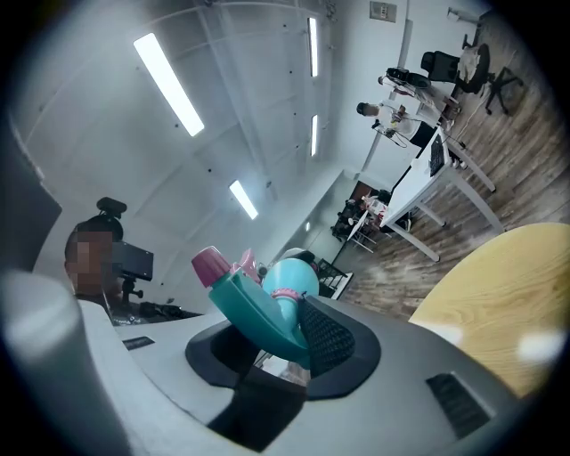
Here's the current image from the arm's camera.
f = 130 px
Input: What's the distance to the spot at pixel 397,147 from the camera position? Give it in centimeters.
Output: 323 centimeters
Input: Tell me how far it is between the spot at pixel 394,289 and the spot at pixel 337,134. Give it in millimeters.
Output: 5321 millimeters
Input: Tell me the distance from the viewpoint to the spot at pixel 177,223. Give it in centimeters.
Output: 281 centimeters
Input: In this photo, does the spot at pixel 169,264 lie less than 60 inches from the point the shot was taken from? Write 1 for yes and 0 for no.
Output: 0
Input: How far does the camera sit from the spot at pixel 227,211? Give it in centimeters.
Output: 393 centimeters
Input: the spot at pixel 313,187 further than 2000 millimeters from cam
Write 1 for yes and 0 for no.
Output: 1
